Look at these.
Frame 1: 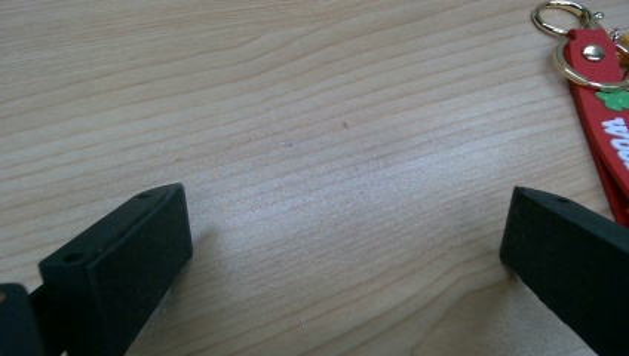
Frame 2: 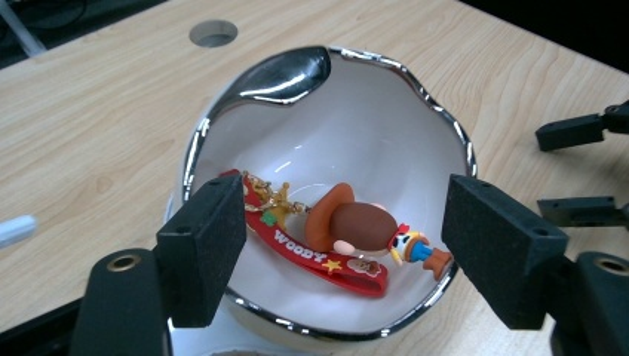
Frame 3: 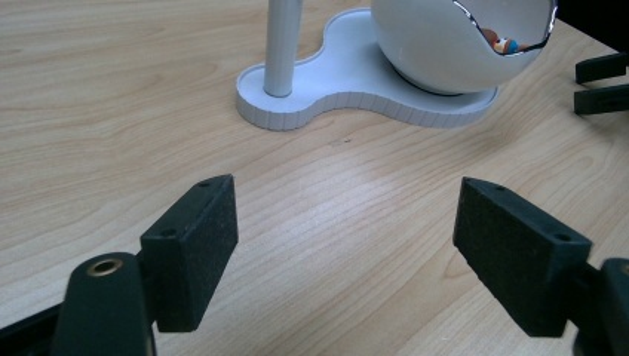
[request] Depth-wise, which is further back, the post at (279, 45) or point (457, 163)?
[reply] point (457, 163)
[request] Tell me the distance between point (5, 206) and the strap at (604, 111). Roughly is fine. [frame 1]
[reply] about 207 mm
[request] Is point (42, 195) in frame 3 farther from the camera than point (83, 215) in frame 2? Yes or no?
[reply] no
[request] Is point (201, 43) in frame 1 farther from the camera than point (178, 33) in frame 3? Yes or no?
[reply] no
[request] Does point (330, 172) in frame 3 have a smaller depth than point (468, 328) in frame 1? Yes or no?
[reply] no
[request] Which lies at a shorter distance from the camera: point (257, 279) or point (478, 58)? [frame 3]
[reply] point (257, 279)
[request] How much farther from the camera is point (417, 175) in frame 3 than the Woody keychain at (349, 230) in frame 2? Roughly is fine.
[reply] 66 mm
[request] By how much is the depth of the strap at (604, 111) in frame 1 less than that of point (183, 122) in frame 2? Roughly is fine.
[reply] 150 mm
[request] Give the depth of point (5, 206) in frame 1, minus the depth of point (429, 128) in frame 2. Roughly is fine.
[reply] -61 mm
